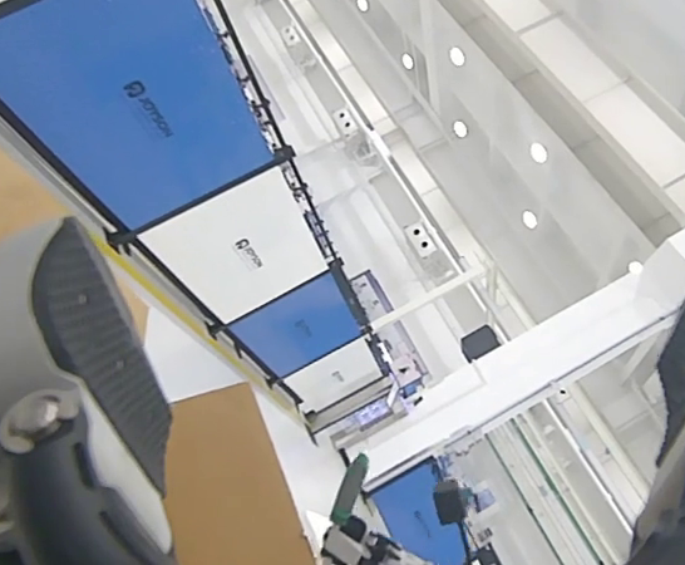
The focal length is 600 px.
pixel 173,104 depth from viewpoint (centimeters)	297
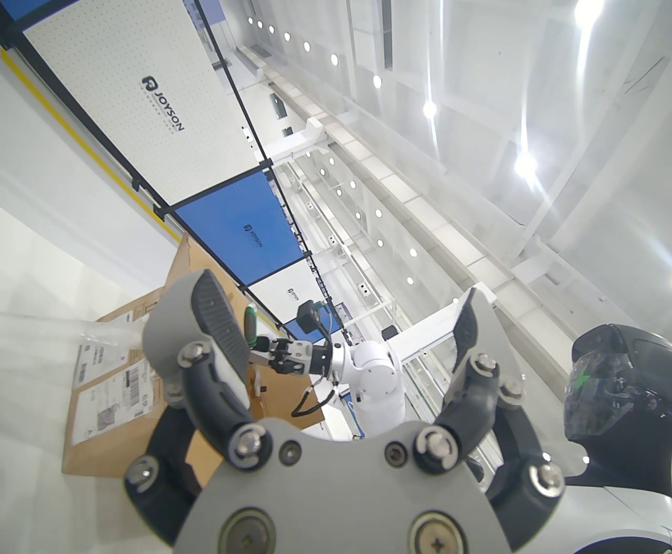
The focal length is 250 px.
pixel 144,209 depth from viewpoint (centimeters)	211
